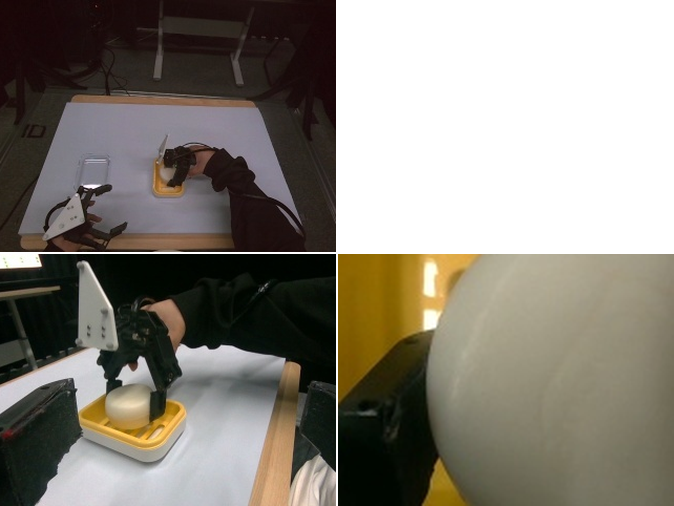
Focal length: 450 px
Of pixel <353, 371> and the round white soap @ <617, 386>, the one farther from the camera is pixel <353, 371>.
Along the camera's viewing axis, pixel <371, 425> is 64 mm out.
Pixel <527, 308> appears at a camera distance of 63 mm.
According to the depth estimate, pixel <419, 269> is 120 mm from the camera.
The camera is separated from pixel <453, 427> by 67 mm.
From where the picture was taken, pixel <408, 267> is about 119 mm away.
